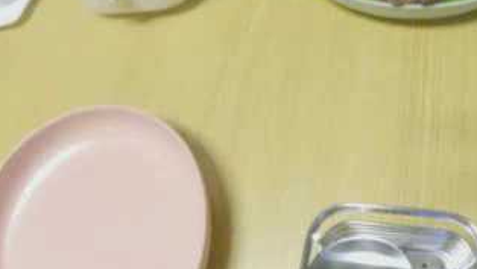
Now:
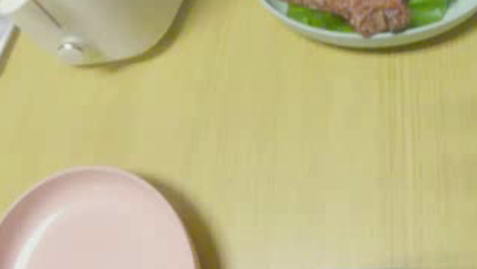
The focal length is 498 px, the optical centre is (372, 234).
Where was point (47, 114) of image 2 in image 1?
[70, 60]
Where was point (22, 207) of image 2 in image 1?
[34, 144]
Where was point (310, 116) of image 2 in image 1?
[334, 78]
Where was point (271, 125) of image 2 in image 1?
[294, 83]
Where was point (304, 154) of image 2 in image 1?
[324, 113]
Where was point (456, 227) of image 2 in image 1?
[466, 194]
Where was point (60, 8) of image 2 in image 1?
out of view
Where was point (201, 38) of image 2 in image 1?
out of view
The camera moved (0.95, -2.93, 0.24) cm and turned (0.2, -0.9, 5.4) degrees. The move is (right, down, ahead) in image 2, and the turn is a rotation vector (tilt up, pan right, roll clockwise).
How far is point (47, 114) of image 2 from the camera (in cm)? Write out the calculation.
In image 1: (70, 60)
Lens distortion: too large to triangulate
Depth ≈ 37.2 cm
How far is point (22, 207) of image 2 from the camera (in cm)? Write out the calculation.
In image 1: (34, 144)
Lens distortion: too large to triangulate
Depth ≈ 31.6 cm
